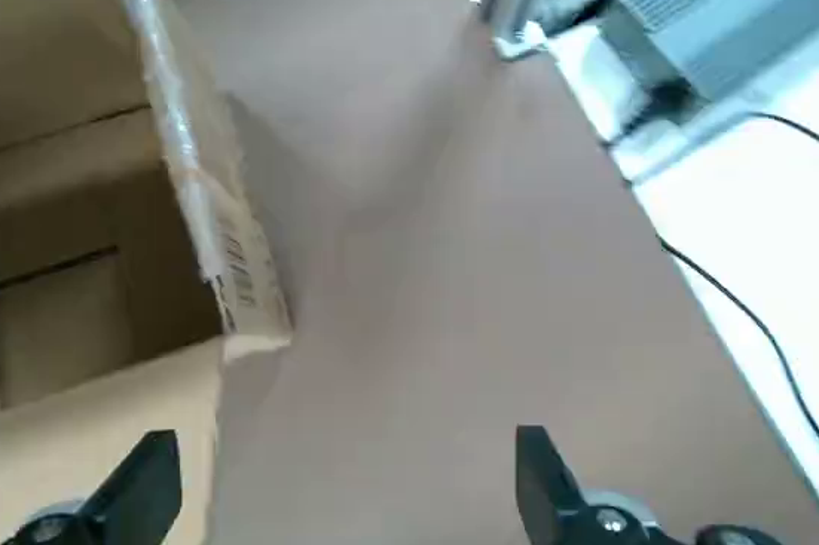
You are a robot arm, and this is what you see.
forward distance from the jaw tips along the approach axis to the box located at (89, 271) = 0.299 meters
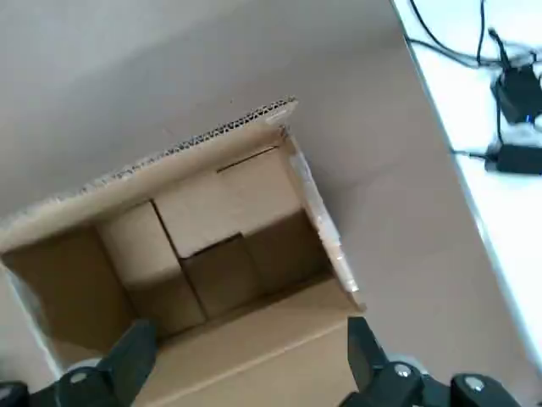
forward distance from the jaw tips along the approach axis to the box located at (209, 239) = 0.382 meters
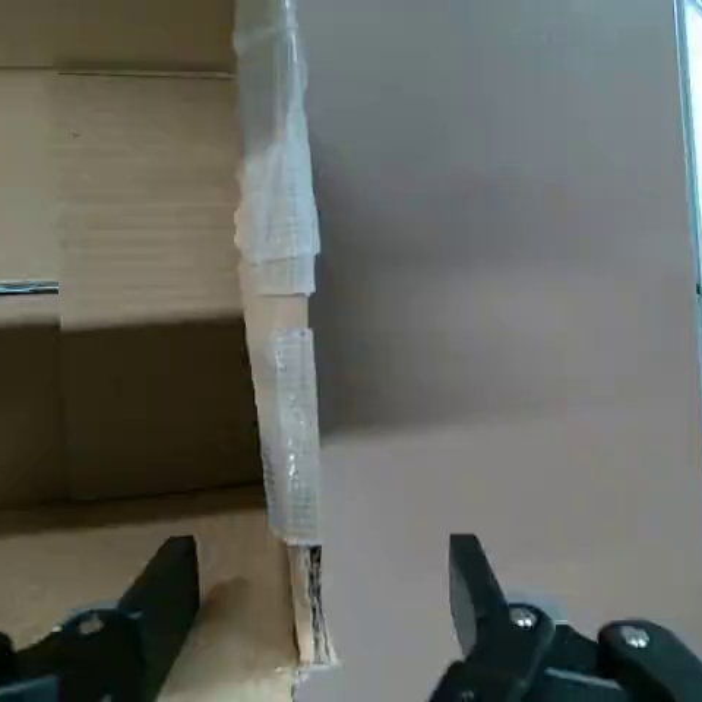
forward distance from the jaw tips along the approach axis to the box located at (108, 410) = 0.138 meters
